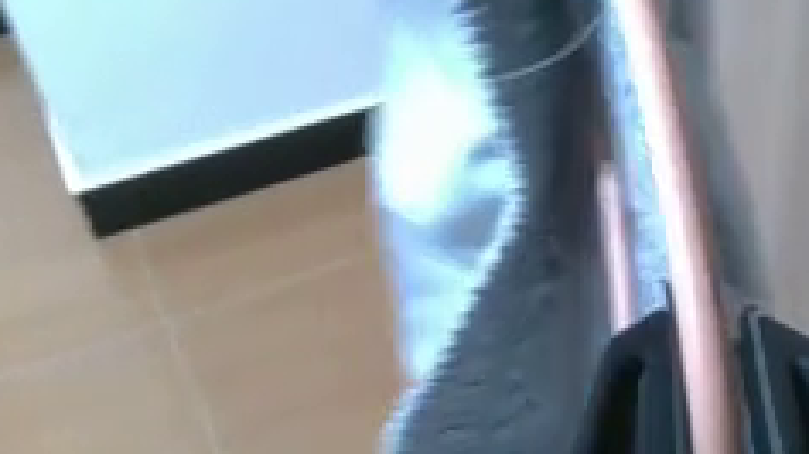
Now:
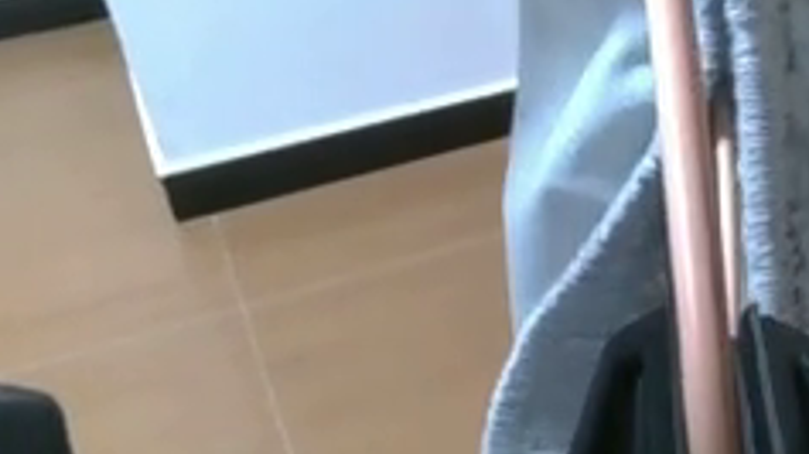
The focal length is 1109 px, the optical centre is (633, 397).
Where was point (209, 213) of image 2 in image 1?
[131, 227]
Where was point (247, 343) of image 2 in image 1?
[173, 358]
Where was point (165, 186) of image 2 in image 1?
[81, 202]
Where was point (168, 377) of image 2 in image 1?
[94, 397]
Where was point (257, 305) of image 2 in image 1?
[182, 319]
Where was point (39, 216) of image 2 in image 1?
out of view
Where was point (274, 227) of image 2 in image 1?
[197, 238]
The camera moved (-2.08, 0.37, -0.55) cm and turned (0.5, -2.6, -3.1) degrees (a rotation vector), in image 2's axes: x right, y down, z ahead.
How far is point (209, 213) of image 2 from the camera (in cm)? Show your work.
Same point in image 1: (131, 227)
Lens distortion: small
Corrected for the turn = (131, 227) rotated by (-0.5, 2.6, 3.1) degrees = (200, 215)
Parallax in x = 200 - 209 = -9 px, too small to triangulate
Depth by eye: about 188.7 cm
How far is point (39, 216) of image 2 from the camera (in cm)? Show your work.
Same point in image 1: out of view, so can't triangulate
Depth by eye: about 188.5 cm
